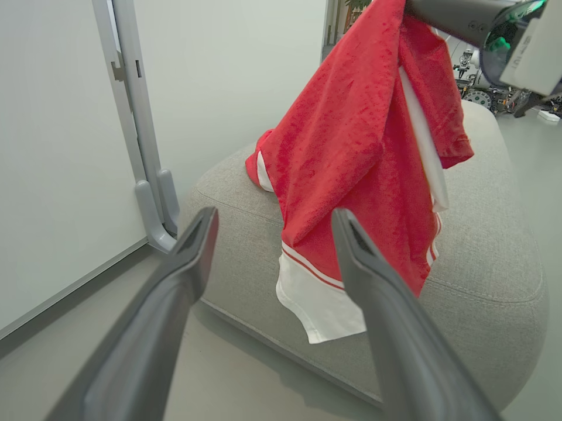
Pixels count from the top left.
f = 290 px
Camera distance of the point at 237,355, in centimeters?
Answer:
59.5 cm
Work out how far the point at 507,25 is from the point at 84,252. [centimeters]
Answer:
79.5 cm
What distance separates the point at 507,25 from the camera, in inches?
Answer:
7.4 in
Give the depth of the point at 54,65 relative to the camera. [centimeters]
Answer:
49.3 cm
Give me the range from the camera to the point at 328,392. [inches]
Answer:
21.2 in
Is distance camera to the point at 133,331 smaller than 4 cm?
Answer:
No
